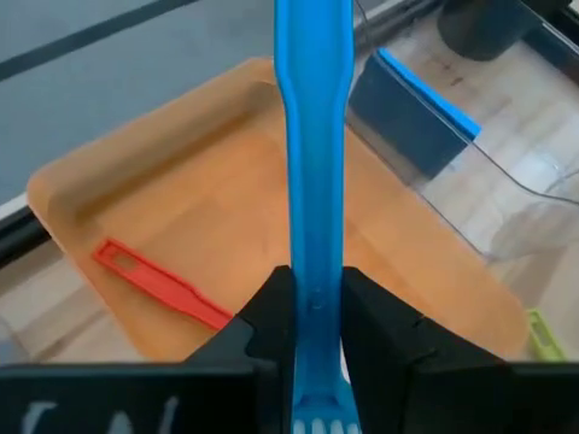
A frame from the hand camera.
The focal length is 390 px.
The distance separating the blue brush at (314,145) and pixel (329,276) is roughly 3.3 centimeters.
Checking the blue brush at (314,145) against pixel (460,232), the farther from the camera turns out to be pixel (460,232).
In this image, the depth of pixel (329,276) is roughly 9.9 centimeters.
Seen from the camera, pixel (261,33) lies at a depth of 153.3 centimeters.
